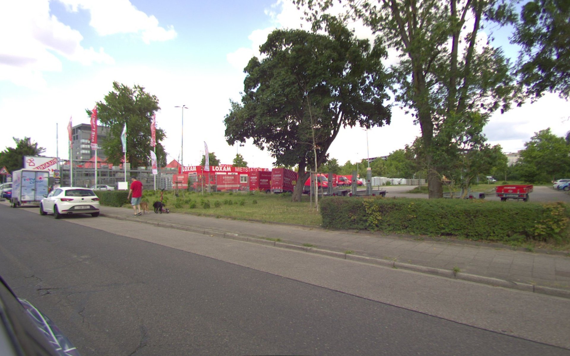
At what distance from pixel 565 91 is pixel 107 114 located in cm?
7146

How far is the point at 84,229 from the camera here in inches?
417

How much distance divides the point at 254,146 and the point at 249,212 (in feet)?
26.9

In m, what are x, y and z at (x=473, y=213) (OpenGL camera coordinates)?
(4.42, -0.82, -6.79)

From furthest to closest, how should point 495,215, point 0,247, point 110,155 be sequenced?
1. point 110,155
2. point 0,247
3. point 495,215

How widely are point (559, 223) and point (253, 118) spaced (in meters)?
15.8

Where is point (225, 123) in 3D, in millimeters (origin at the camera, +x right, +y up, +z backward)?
(-3686, 3470, -19657)

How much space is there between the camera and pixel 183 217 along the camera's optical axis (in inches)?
525

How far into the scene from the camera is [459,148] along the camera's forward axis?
34.9 feet

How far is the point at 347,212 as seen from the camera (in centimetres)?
861

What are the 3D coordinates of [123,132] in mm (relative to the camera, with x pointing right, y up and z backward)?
(-27549, 7588, -51783)

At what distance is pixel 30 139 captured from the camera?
180ft

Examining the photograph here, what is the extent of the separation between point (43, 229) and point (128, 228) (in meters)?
2.88

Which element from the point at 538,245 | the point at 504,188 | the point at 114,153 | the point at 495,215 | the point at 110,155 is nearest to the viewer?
the point at 538,245

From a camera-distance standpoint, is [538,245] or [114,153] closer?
[538,245]

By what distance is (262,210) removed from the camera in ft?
50.9

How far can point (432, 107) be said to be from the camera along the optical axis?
1168 centimetres

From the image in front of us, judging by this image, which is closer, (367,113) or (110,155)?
(367,113)

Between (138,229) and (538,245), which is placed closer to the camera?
(538,245)

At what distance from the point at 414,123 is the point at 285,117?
731 centimetres

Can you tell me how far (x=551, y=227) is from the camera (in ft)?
19.8

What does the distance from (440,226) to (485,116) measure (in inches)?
188

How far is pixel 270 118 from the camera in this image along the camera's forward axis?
18203mm
